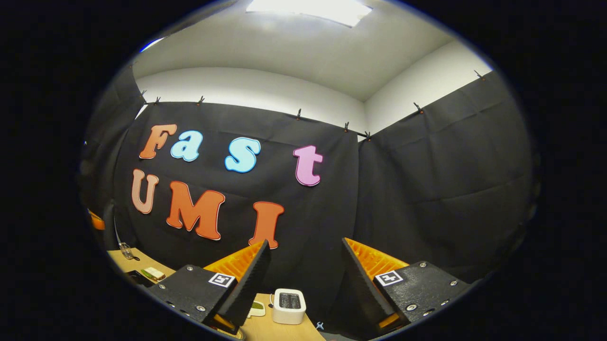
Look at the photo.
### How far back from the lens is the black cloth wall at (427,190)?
52.3 cm

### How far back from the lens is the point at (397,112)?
155.9 cm

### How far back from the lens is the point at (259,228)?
71.2 cm

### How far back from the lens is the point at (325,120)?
204.3 cm

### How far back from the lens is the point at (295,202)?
81.1 cm

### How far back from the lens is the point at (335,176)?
92.9 cm

